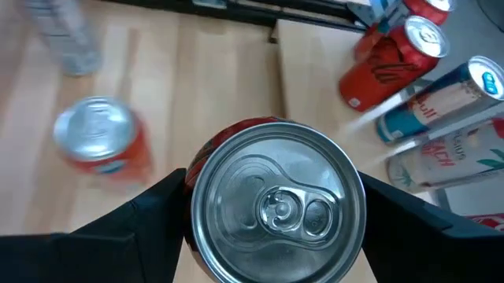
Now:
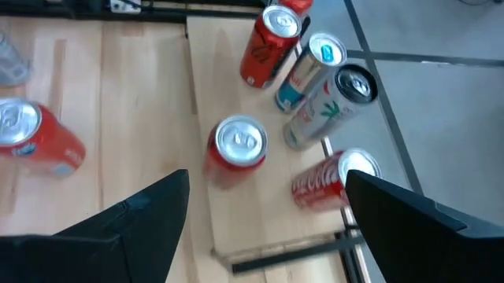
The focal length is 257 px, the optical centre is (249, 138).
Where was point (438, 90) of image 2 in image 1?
hidden
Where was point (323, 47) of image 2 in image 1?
[484, 74]
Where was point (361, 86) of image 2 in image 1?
out of view
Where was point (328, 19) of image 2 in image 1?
hidden
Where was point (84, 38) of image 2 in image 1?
[160, 30]
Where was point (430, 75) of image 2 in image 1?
hidden
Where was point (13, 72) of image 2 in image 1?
[85, 61]
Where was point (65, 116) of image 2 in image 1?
hidden
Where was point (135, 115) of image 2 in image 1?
[211, 126]
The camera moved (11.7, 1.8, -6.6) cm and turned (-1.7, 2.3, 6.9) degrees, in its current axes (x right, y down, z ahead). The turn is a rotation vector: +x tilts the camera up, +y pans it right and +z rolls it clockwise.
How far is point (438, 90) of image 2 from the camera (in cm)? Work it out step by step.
Same point in image 1: hidden, so can't triangulate
Estimated depth ≈ 182.9 cm
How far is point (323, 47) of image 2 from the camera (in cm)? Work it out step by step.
Same point in image 1: (484, 74)
Lens distortion: small
With the camera's turn undone = (484, 74) rotated by (1.7, -2.3, -6.9) degrees = (458, 42)
Disparity in x = 458 - 323 = 135 px
Pixels from centre = 458 - 249 = 209 px
Depth = (focal length * move right - pixels from centre * move ahead) / disparity = (257 * 11.7 - 209 * (-6.6)) / 135 = (3006.9 - (-1379.4)) / 135 = 4386.3 / 135 = 32.5 cm
